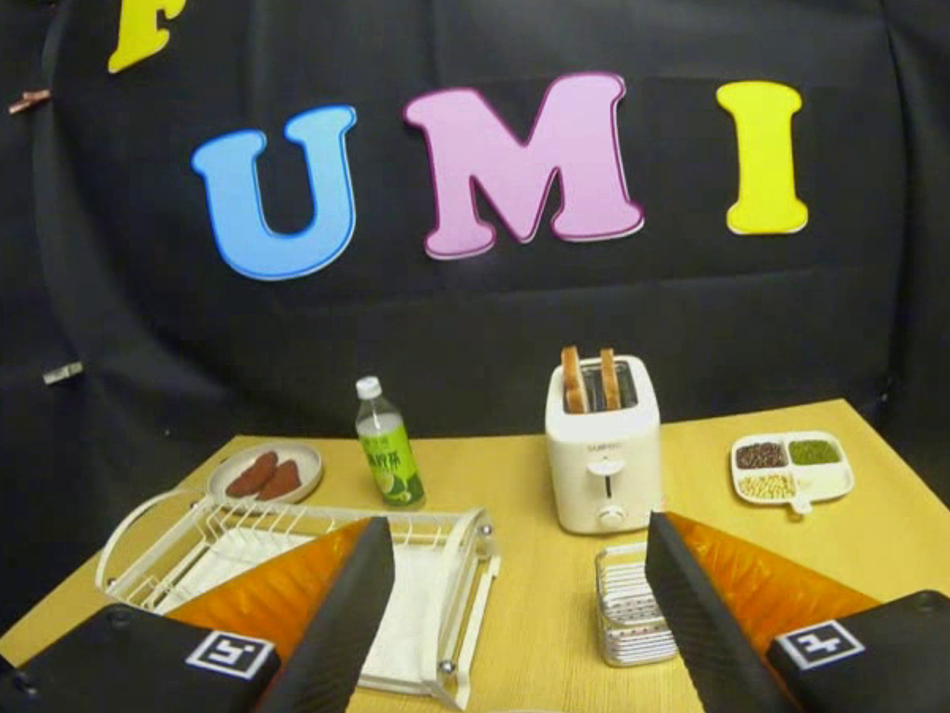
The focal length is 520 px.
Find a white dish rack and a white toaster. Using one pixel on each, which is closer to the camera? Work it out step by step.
White dish rack: at (231, 533), depth ≈ 56.2 cm
White toaster: at (604, 441), depth ≈ 49.9 cm
Comparison: 49.9 < 56.2
Closer: white toaster
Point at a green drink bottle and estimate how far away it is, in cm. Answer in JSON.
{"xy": [378, 422], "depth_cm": 59.3}
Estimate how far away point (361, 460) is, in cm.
76.7
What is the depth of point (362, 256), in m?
0.81
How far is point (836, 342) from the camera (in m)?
0.86
